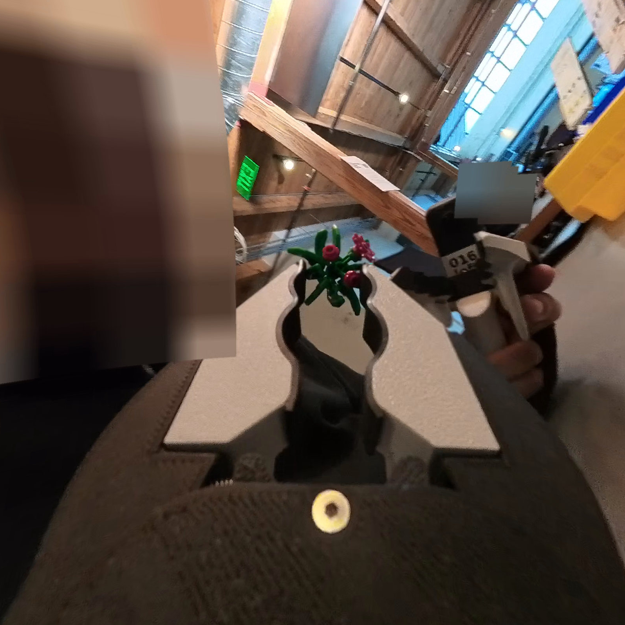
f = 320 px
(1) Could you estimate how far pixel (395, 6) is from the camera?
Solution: approx. 345.9cm
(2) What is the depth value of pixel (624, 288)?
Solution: approx. 24.1cm
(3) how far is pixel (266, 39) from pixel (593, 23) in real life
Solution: approx. 203.5cm
